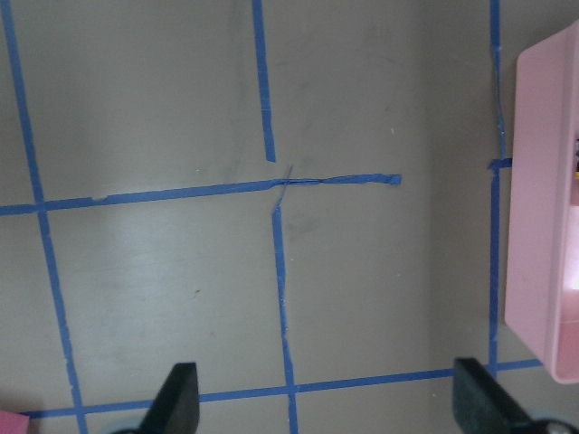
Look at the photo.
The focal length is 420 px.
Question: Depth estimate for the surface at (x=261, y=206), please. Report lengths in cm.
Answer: Approx. 44.5 centimetres.

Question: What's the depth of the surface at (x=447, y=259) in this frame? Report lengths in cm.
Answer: Approx. 46.3 centimetres.

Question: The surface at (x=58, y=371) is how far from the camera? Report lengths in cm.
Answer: Approx. 46.9 centimetres.

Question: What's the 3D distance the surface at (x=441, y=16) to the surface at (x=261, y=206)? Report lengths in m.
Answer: Approx. 0.264 metres.

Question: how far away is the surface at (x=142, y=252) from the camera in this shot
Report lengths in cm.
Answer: Approx. 44.9 centimetres.

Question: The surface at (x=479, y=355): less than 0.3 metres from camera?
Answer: Nope.

